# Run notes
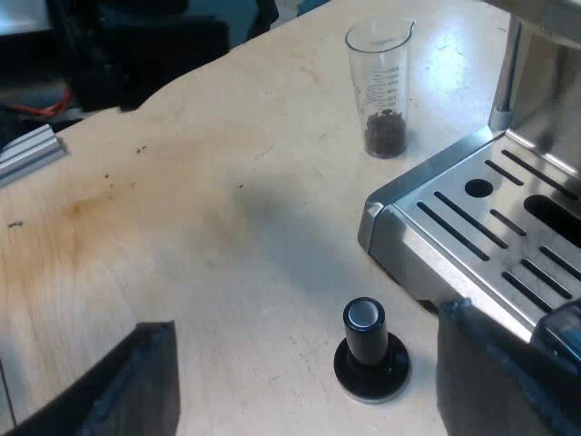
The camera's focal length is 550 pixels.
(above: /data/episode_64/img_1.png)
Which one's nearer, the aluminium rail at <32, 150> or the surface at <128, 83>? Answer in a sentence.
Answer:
The nearer to the camera, of the aluminium rail at <32, 150> and the surface at <128, 83>, is the surface at <128, 83>.
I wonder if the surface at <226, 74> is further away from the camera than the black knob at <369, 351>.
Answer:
Yes
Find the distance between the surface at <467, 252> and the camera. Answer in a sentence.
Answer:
The camera is separated from the surface at <467, 252> by 361 mm.
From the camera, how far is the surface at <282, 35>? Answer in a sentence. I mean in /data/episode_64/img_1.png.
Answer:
From the look of it, the surface at <282, 35> is 693 mm from the camera.
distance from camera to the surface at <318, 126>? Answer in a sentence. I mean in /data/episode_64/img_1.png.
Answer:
Seen from the camera, the surface at <318, 126> lies at a depth of 564 mm.
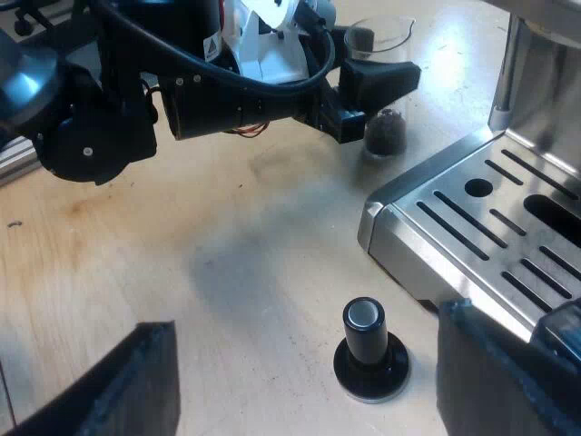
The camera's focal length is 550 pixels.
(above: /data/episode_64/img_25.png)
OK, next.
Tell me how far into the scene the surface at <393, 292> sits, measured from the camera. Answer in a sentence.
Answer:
From the viewpoint of this photo, the surface at <393, 292> is 416 mm away.
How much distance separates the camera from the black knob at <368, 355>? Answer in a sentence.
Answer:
The black knob at <368, 355> appears at a camera distance of 344 mm.
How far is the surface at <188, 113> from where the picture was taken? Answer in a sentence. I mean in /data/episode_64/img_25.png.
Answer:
The surface at <188, 113> sits 368 mm from the camera.
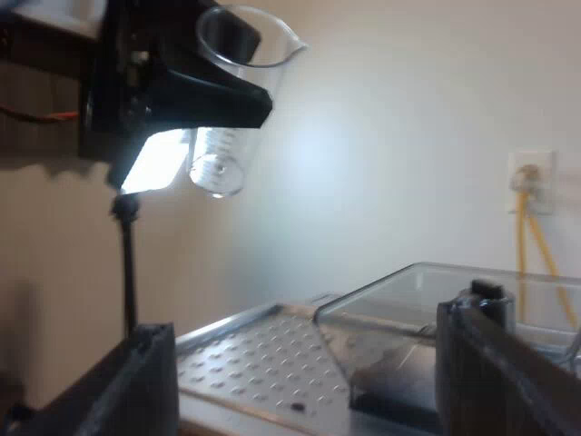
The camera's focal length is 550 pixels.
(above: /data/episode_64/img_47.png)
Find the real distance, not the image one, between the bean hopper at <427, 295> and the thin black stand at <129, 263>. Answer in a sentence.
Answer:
The thin black stand at <129, 263> lies at a distance from the bean hopper at <427, 295> of about 779 mm.
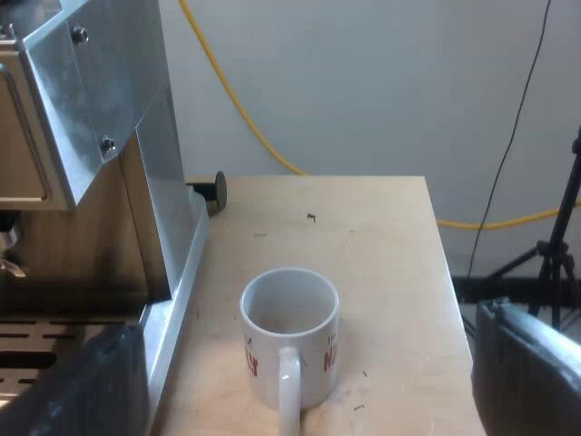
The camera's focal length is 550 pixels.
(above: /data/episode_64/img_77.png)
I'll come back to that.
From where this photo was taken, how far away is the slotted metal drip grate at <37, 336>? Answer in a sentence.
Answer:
The slotted metal drip grate at <37, 336> has a depth from the camera of 484 mm.
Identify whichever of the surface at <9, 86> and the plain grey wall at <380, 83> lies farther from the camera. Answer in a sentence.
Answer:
Measured from the camera, the farther of the surface at <9, 86> and the plain grey wall at <380, 83> is the plain grey wall at <380, 83>.
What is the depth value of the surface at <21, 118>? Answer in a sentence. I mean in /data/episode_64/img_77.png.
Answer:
From the look of it, the surface at <21, 118> is 297 mm from the camera.
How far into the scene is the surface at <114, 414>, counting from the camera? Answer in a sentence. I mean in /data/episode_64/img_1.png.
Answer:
In camera coordinates, the surface at <114, 414> has a depth of 81 mm.
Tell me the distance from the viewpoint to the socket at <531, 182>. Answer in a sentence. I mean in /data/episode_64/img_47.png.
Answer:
The camera sees the socket at <531, 182> at a depth of 1093 mm.
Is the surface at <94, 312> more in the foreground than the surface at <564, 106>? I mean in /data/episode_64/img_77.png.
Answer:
Yes
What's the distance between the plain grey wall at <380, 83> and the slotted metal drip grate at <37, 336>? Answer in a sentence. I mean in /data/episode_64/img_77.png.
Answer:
The direct distance between the plain grey wall at <380, 83> and the slotted metal drip grate at <37, 336> works out to 947 mm.
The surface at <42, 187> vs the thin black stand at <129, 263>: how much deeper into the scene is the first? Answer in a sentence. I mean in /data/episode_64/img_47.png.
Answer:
The offset in depth of the surface at <42, 187> relative to the thin black stand at <129, 263> is 972 mm.
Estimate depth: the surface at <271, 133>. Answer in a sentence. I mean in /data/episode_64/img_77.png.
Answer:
The range from the camera to the surface at <271, 133> is 1312 mm.
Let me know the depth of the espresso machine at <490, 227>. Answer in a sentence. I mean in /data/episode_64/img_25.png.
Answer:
The camera depth at the espresso machine at <490, 227> is 371 mm.
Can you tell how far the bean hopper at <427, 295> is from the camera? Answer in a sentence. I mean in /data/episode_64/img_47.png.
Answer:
The distance from the camera to the bean hopper at <427, 295> is 433 mm.
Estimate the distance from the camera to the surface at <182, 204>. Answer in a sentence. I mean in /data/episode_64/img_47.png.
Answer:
The surface at <182, 204> appears at a camera distance of 1667 mm.
